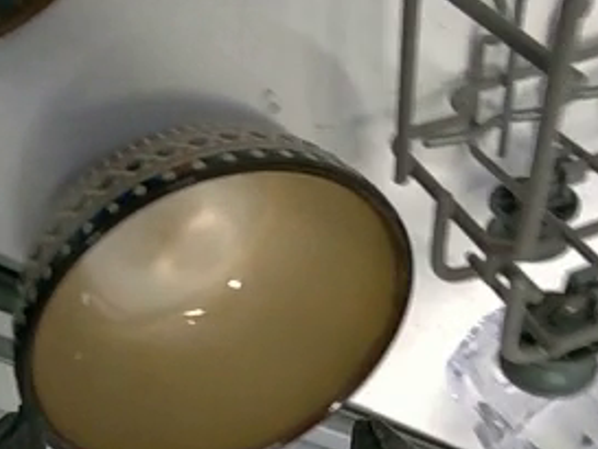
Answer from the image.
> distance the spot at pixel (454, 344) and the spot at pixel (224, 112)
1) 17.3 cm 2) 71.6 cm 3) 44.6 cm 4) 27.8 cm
1) 17.3 cm
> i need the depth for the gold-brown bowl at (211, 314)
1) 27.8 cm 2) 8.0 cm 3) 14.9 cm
1) 27.8 cm
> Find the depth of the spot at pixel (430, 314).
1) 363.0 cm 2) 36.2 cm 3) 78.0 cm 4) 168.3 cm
2) 36.2 cm
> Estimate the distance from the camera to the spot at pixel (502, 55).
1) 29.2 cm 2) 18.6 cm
1) 29.2 cm
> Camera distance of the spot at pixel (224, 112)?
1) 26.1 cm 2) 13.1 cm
1) 26.1 cm
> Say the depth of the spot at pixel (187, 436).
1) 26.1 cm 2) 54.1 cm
1) 26.1 cm
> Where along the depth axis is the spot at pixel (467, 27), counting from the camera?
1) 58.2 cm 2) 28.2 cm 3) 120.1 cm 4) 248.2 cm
2) 28.2 cm
